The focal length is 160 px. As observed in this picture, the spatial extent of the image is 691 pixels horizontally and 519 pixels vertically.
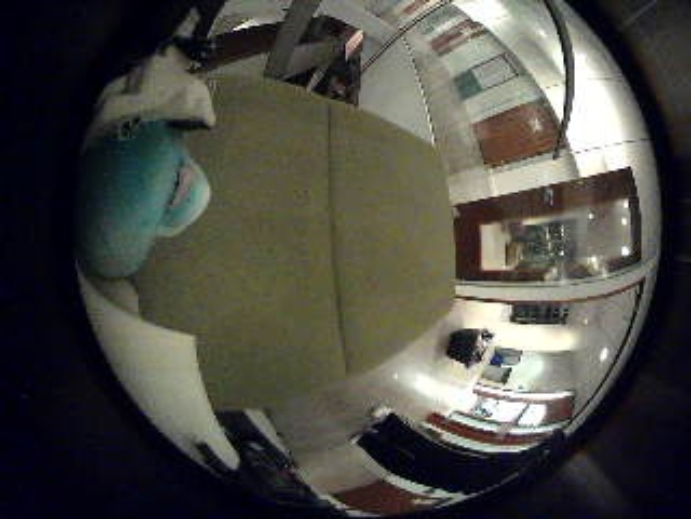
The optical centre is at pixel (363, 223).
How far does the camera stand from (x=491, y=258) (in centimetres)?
125.3

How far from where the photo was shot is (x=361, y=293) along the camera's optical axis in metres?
0.355

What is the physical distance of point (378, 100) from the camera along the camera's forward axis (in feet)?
8.907

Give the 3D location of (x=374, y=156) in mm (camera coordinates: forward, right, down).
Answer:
(433, 22, -181)

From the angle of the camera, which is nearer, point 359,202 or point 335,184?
point 335,184

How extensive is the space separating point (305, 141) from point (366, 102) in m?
3.657

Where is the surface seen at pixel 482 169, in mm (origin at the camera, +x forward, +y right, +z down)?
(1452, 1241, -556)

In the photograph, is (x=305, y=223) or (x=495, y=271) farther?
(x=495, y=271)

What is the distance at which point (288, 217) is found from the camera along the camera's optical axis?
0.280 metres

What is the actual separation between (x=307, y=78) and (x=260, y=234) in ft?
16.689

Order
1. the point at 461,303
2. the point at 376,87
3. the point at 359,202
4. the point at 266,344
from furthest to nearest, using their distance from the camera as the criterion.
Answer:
the point at 376,87 > the point at 461,303 > the point at 359,202 > the point at 266,344

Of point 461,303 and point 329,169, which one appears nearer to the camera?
point 329,169

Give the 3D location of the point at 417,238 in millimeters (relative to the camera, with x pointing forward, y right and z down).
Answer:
(505, 164, 55)

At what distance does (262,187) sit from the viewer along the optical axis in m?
0.255

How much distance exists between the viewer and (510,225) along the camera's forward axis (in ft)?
3.856

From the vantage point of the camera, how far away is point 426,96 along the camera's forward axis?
76.94 inches

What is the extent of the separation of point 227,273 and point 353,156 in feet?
1.189

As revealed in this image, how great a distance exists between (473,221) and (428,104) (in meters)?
1.761

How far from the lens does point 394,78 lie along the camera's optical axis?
8.075 ft

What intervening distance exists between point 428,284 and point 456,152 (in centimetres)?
174.5

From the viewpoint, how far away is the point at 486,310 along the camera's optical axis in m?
1.843

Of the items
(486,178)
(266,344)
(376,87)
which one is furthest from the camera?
(376,87)

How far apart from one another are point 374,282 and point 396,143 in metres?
0.430
